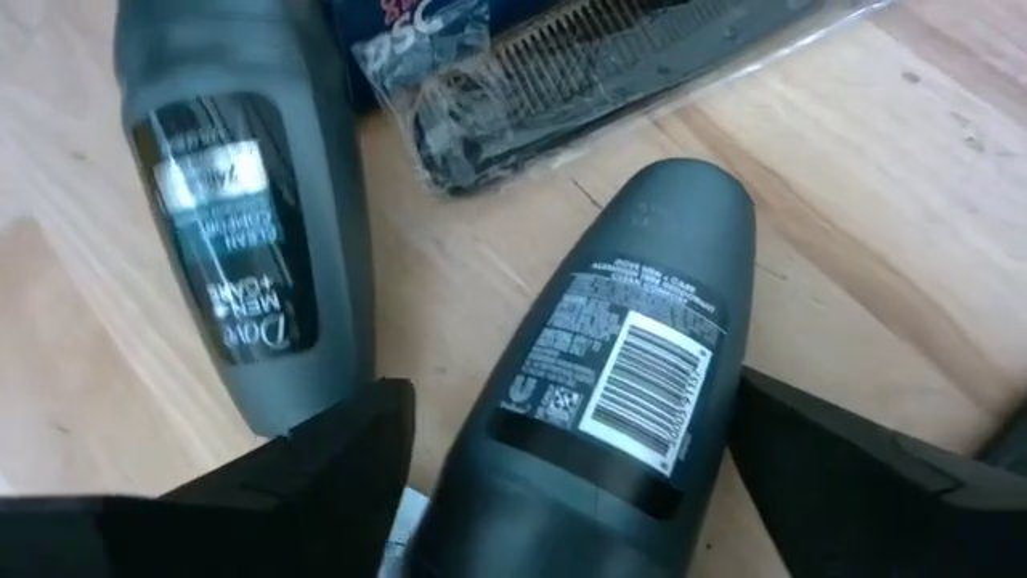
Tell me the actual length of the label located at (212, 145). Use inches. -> 1.7
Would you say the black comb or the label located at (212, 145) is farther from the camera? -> black comb
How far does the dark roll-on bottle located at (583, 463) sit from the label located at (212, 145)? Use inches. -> 3.1
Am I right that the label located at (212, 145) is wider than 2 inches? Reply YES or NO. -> NO
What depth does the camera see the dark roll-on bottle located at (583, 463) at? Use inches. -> 2.8
